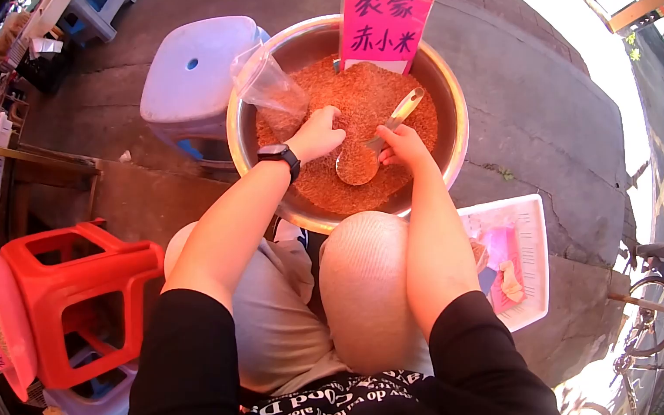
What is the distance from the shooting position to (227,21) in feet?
1.452

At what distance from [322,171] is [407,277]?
0.270 metres

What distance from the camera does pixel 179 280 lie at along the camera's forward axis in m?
0.200

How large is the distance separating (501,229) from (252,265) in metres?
0.662

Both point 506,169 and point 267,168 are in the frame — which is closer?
point 267,168

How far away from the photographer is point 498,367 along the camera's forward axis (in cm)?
15.7

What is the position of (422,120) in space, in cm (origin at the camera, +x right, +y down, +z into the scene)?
(17.5, -17.3, 48.9)

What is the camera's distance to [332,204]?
47.6 centimetres

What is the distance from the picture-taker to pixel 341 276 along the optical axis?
0.285m

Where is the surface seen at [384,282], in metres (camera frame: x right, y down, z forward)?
(0.054, 0.079, 0.270)

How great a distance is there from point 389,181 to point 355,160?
8.4 cm

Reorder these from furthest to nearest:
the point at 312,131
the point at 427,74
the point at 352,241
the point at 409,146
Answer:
the point at 427,74 > the point at 409,146 > the point at 312,131 > the point at 352,241

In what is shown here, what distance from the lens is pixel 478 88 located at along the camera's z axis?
0.837m

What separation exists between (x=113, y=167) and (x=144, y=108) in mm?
382

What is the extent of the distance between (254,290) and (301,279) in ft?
0.669

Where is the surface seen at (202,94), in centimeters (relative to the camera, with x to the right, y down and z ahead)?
(-25.1, -21.8, 43.8)

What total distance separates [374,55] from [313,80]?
5.20 inches

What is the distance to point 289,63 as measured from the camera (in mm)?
523

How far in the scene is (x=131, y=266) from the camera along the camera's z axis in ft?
1.716

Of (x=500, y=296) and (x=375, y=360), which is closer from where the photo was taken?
(x=375, y=360)

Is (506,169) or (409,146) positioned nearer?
(409,146)

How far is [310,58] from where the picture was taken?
0.533m

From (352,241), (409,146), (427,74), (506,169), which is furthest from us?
(506,169)
